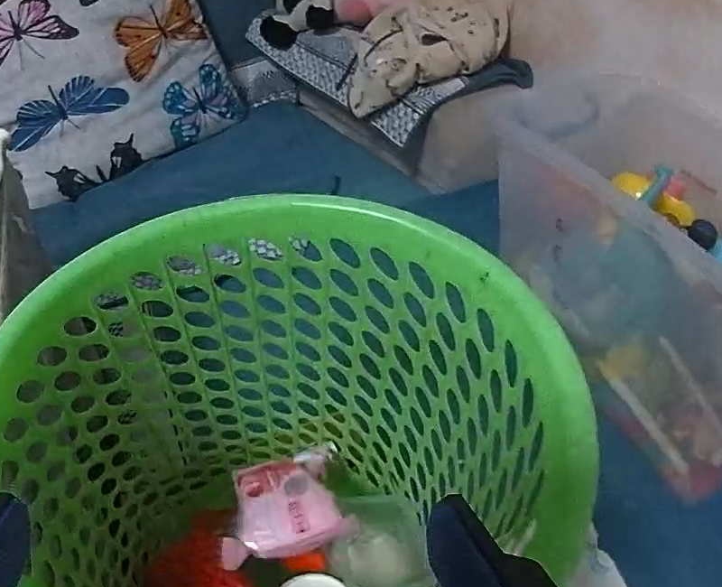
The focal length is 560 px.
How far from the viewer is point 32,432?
225mm

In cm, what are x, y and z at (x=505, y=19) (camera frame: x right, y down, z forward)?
(27.1, -46.6, 85.7)

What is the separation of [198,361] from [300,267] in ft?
0.300

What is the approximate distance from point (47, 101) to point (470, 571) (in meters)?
1.153

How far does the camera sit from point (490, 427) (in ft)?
0.917

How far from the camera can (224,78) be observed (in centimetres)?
116.4

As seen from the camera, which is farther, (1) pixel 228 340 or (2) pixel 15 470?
(1) pixel 228 340

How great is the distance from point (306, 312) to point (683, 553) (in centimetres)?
42.8

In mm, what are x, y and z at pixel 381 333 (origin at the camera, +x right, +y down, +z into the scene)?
(12, 24, 337)

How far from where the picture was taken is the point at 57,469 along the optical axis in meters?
0.243

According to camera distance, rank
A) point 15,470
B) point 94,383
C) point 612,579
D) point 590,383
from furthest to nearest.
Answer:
point 590,383 → point 612,579 → point 94,383 → point 15,470

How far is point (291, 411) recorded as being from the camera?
398 mm

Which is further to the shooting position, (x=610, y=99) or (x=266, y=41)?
(x=266, y=41)

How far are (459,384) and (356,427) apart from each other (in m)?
0.117

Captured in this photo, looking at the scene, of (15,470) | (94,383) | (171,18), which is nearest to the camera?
(15,470)

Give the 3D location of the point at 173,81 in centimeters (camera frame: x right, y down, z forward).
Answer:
(-37.3, -45.7, 107.3)

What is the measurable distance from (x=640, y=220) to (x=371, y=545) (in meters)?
0.319

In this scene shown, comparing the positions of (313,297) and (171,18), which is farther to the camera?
(171,18)

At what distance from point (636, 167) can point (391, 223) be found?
570 mm

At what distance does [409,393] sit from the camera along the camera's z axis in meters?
0.345

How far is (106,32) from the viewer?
96.9cm

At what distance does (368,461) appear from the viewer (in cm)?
40.7

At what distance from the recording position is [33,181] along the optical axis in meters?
0.968
